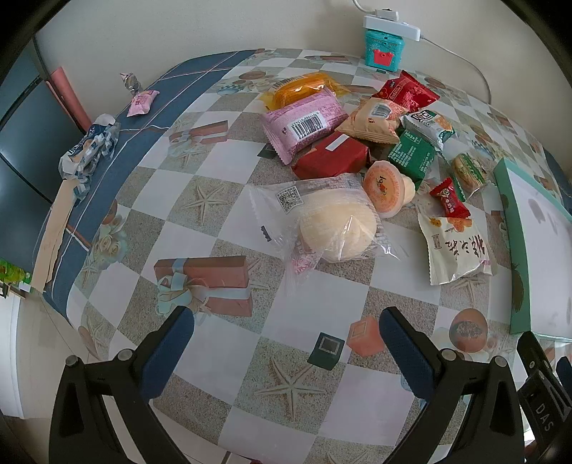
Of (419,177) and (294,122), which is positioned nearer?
(419,177)

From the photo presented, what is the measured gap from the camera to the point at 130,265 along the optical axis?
0.184 metres

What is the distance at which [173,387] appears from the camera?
5.30 inches

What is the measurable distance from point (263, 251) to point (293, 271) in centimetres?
3.0

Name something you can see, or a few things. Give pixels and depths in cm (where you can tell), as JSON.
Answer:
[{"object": "pink pack", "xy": [304, 123], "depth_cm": 19.2}, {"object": "green pack", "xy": [411, 155], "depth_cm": 17.5}, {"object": "clear bag", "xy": [333, 225]}, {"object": "crumpled bag", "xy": [89, 150]}, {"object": "teal tin", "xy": [383, 52]}, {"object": "orange jelly cup", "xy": [388, 193], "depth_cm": 16.0}]

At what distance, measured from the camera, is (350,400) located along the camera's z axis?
0.124 m

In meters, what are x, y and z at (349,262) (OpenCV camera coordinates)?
(0.051, 0.013, 0.167)

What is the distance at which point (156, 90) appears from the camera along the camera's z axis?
33.6 cm

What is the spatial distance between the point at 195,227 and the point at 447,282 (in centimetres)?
22.5

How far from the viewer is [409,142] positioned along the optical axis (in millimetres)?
184

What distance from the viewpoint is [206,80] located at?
334 mm

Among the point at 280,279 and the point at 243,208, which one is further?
the point at 243,208

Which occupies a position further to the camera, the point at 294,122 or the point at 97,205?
the point at 97,205

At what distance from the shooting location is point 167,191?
214 millimetres

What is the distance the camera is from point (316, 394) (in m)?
0.128

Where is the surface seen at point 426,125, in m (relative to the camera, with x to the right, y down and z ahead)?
(0.164, -0.139, 0.188)

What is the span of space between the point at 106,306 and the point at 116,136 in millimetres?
311

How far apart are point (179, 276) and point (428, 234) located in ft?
0.710
